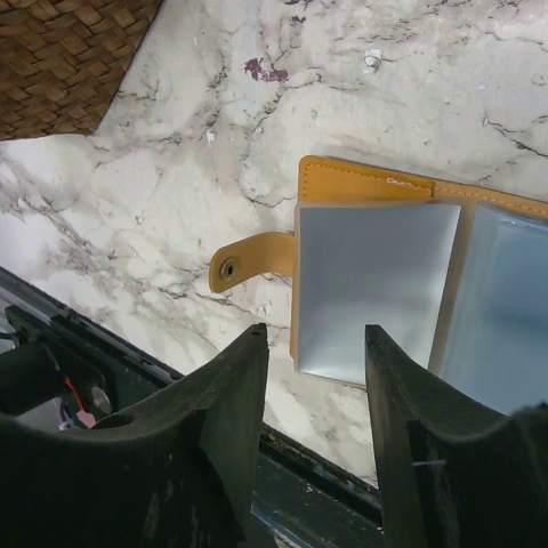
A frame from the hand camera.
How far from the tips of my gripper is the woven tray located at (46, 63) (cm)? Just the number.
18
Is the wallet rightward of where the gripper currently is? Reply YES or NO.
YES
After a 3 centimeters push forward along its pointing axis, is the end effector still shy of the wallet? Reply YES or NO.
NO
